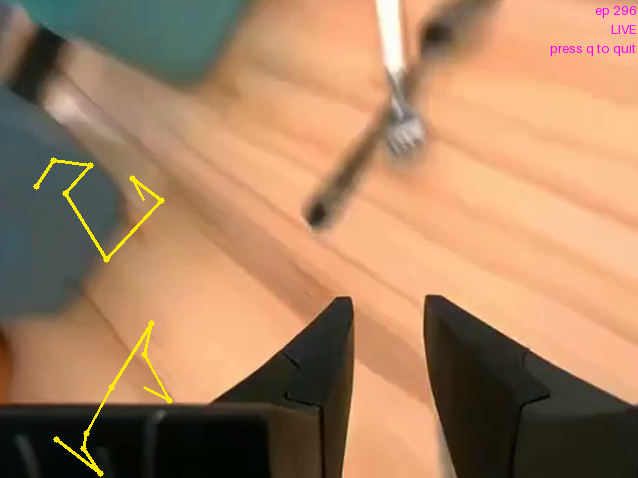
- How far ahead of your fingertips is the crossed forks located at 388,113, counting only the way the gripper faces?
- 21.7 cm
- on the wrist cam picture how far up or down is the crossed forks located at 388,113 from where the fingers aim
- 2.9 cm up
